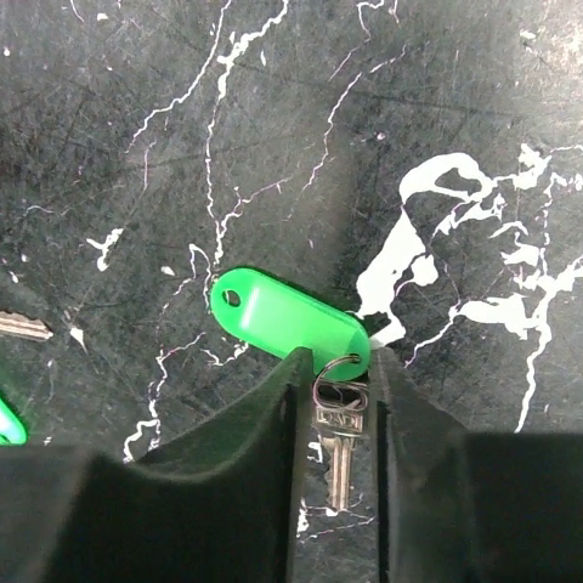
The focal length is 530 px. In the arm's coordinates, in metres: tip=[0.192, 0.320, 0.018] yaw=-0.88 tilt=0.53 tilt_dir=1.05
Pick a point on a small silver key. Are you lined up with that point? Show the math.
Small silver key: pixel (340, 443)
Where the gripper would land: (338, 359)
Gap right in the picture ≈ -0.002 m
Gap up in the picture ≈ -0.034 m
Picture right, in the arm's axes = (cos(yaw), sin(yaw)) = (cos(-0.88), sin(-0.88)) = (0.637, -0.771)
Picture up, in the arm's axes = (-sin(yaw), cos(yaw)) = (0.771, 0.637)
Move = gap right × picture right + gap up × picture up = -0.002 × (0.637, -0.771) + (-0.034) × (0.771, 0.637) = (-0.027, -0.020) m
New position = tip + move = (0.192, 0.320) + (-0.027, -0.020) = (0.165, 0.300) m
Length of the move = √((-0.027)² + (-0.020)²) = 0.034 m
Lined up (within 0.02 m)? 0.034 ≥ 0.02, so no
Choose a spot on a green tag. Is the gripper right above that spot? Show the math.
Green tag: pixel (289, 321)
Where the gripper would land: (338, 359)
Gap right in the picture ≈ -0.012 m
Gap up in the picture ≈ 0.012 m
Picture right, in the arm's axes = (cos(yaw), sin(yaw)) = (cos(-0.88), sin(-0.88)) = (0.637, -0.771)
Picture up, in the arm's axes = (-sin(yaw), cos(yaw)) = (0.771, 0.637)
Move = gap right × picture right + gap up × picture up = -0.012 × (0.637, -0.771) + 0.012 × (0.771, 0.637) = (0.002, 0.017) m
New position = tip + move = (0.192, 0.320) + (0.002, 0.017) = (0.194, 0.337) m
Length of the move = √(0.002² + 0.017²) = 0.017 m
Lined up (within 0.02 m)? 0.017 < 0.02, so yes
